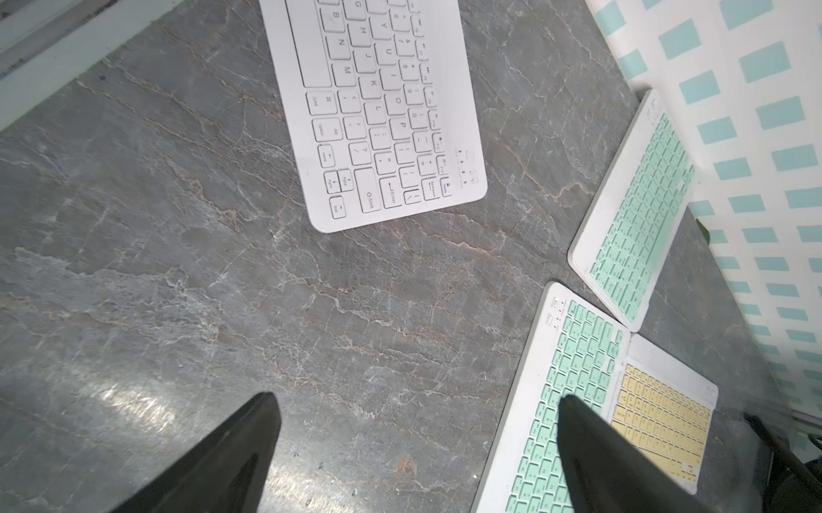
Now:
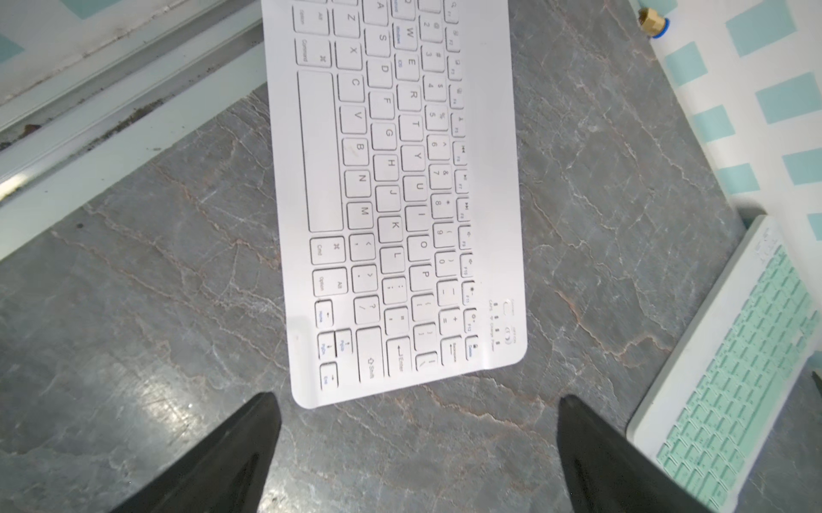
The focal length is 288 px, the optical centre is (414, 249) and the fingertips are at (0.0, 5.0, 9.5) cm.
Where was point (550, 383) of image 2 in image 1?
[508, 219]
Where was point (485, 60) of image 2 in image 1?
out of view
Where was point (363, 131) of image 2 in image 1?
[336, 2]
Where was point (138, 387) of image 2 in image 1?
[180, 218]
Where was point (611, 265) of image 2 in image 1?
[544, 126]
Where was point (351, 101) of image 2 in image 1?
out of view
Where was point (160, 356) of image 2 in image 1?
[194, 193]
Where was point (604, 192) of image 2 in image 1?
[532, 67]
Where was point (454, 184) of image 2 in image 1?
[416, 52]
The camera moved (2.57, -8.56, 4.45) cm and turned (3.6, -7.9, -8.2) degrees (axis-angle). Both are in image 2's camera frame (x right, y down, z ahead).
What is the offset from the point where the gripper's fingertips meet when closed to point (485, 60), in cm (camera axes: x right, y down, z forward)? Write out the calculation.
Same point in image 1: out of view, so can't triangulate
Estimated depth ≈ 18.8 cm
Right of the camera ≈ 4.7 cm
Down from the camera ≈ -11.6 cm
Offset = (right, down, depth) - fingertips = (4.7, -11.6, 18.8) - (0.0, 5.0, 9.5) = (4.7, -16.6, 9.3) cm
If I closed now, would that point be between the fingertips? no
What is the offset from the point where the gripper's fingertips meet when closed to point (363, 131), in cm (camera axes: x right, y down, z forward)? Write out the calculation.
Same point in image 1: (336, 2)
Lens distortion: small, but non-square pixels can throw off triangulation
Estimated depth ≈ 16.4 cm
Right of the camera ≈ -2.9 cm
Down from the camera ≈ -6.3 cm
Offset = (right, down, depth) - fingertips = (-2.9, -6.3, 16.4) - (0.0, 5.0, 9.5) = (-2.9, -11.3, 6.9) cm
If I closed now, would that point be between the fingertips? no
